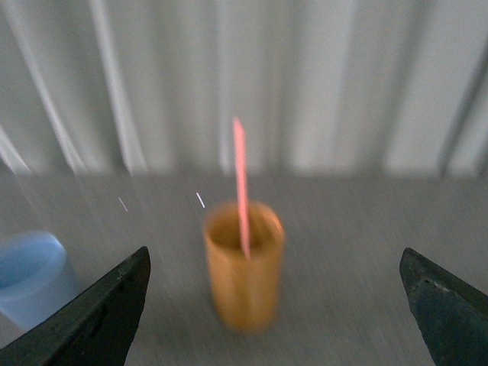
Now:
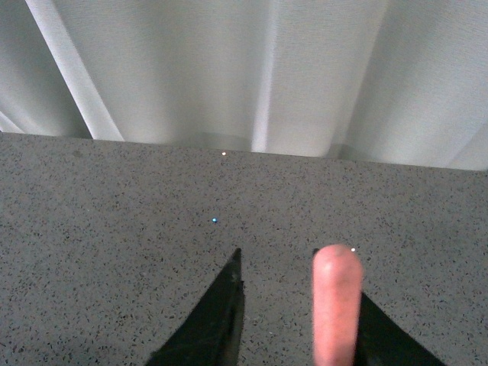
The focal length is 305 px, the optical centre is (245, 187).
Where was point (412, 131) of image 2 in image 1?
[303, 149]
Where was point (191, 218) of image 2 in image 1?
[187, 198]
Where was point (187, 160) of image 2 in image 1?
[183, 174]
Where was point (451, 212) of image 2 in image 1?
[328, 188]
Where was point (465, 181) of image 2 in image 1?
[337, 175]
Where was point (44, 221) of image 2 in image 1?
[105, 203]
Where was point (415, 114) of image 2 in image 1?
[301, 140]
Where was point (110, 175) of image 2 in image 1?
[140, 182]
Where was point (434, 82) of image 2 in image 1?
[303, 123]
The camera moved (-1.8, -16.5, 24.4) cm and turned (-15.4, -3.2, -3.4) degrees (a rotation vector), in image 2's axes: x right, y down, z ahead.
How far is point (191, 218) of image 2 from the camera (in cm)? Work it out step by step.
In image 1: (187, 198)
Lens distortion: small
Corrected for the turn = (187, 198) rotated by (15.4, 3.2, 3.4) degrees = (205, 112)
Parallax in y = 112 - 218 = -106 px
Pixels from centre = 112 - 187 = -75 px
Depth = (focal length · move down - pixels from centre · move ahead) / parallax = (305 · (-16.5) - (-75) · 24.4) / (-106) = (-5032.5 - (-1830)) / (-106) = -3202.5 / (-106) = 30.2 cm
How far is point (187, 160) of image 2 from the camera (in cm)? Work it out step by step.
In image 1: (183, 174)
Lens distortion: small
Corrected for the turn = (183, 174) rotated by (15.4, 3.2, 3.4) degrees = (201, 86)
Parallax in y = 86 - 160 = -74 px
Pixels from centre = 86 - 187 = -101 px
Depth = (focal length · move down - pixels from centre · move ahead) / parallax = (305 · (-16.5) - (-101) · 24.4) / (-74) = (-5032.5 - (-2464.4)) / (-74) = -2568.1 / (-74) = 34.7 cm
